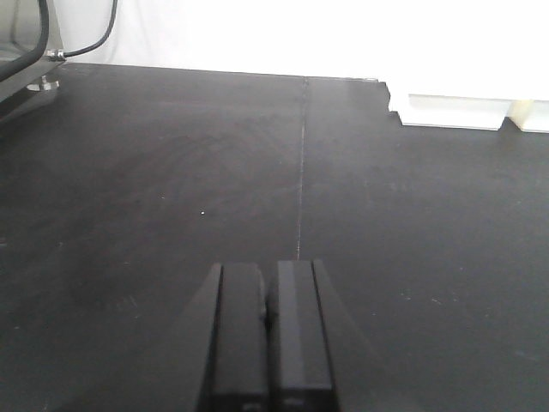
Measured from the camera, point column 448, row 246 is 14.6 inches away.
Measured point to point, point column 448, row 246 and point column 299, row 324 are 12.7 inches apart.
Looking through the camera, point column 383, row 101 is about 26.0 inches away.
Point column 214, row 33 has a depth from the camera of 29.7 inches.
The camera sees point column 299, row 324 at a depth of 3.4 inches.
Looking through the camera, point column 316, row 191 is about 17.2 inches away.
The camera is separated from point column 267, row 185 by 17.5 inches.
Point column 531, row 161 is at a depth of 20.0 inches.
